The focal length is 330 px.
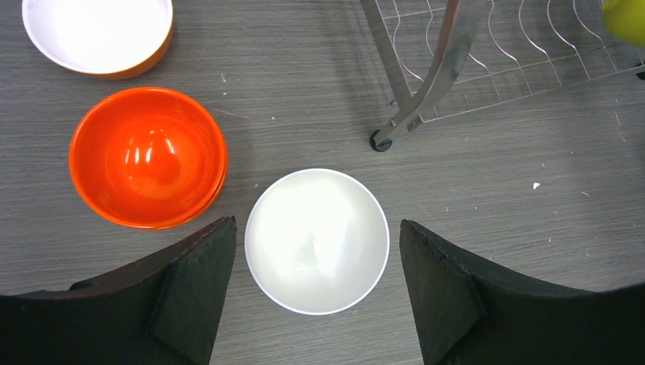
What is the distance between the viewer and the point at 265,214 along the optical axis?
269 mm

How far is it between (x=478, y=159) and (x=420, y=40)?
0.503 feet

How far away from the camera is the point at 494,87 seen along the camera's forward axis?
0.387 m

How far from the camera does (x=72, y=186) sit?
30.2cm

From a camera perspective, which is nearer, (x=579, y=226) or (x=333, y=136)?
(x=333, y=136)

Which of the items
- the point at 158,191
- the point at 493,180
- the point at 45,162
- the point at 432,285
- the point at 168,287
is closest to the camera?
the point at 168,287

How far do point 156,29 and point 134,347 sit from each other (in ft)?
0.978

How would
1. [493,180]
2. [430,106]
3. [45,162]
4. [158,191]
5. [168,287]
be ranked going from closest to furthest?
1. [168,287]
2. [430,106]
3. [158,191]
4. [45,162]
5. [493,180]

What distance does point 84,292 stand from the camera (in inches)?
2.43

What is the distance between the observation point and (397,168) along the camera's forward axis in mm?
354

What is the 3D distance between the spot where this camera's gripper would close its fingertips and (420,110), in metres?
0.154

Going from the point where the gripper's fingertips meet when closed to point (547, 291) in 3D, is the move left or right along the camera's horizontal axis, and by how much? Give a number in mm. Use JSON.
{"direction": "right", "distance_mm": 45}

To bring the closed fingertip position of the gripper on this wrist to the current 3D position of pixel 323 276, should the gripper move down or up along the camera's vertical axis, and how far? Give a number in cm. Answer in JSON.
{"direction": "down", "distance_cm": 6.4}

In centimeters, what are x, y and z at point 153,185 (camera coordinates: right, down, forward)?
(-14.2, 0.0, 27.5)

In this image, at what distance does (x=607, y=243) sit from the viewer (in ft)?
1.235

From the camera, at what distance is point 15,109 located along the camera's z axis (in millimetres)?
305

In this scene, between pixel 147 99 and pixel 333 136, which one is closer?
pixel 147 99

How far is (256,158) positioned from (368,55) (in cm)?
17.3

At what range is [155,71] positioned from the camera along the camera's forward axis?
13.06 inches

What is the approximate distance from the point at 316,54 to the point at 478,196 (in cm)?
23.8

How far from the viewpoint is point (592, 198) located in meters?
0.383

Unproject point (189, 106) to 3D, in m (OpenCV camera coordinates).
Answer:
(-0.107, -0.063, 0.265)

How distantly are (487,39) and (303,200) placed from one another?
309mm

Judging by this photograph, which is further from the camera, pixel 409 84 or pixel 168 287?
pixel 409 84

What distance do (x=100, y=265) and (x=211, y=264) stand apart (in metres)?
0.248

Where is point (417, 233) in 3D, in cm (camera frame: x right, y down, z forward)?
(3.5, 1.8, 12.0)

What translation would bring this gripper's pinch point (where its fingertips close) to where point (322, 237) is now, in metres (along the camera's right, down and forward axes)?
(0.003, 0.032, 0.161)
